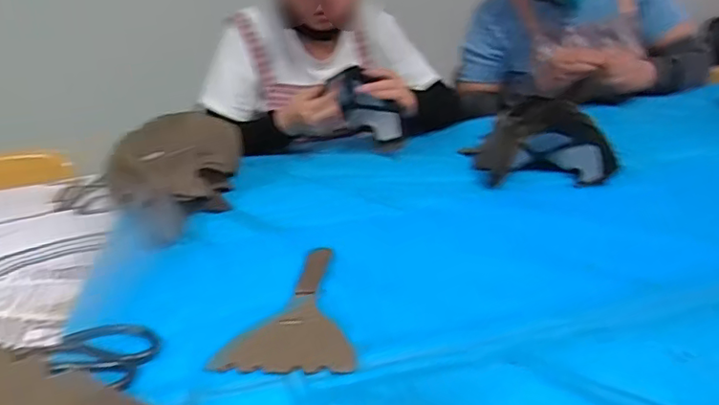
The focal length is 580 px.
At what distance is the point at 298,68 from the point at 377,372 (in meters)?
0.724

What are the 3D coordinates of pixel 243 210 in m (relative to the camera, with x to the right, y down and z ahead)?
(-0.155, 0.010, 0.773)

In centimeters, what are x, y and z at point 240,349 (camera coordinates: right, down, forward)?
(-10.1, 12.5, 49.0)

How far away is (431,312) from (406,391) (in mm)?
100

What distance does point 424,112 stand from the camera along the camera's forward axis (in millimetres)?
1051

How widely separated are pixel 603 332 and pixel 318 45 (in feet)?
2.479

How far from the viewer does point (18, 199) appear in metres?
0.894

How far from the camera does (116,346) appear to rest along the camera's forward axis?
0.494m

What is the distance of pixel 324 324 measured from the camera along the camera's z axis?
1.697 ft

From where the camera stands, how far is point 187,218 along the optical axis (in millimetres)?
736

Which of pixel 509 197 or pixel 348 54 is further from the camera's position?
pixel 348 54

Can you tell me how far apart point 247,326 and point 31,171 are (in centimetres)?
77.5

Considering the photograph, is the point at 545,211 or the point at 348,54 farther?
the point at 348,54

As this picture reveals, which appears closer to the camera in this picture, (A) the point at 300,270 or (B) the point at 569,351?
(B) the point at 569,351

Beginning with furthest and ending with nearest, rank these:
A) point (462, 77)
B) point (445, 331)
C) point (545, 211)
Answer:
point (462, 77) → point (545, 211) → point (445, 331)

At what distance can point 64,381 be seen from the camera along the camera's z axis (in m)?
0.341

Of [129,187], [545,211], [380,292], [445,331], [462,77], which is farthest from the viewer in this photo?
[462,77]

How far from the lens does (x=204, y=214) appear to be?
2.497 feet

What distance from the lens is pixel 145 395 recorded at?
0.440 meters

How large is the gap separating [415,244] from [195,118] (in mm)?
353

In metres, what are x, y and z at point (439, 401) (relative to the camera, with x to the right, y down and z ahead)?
(0.058, 0.144, 0.418)

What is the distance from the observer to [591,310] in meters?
0.497

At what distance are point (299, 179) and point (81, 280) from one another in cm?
32.9
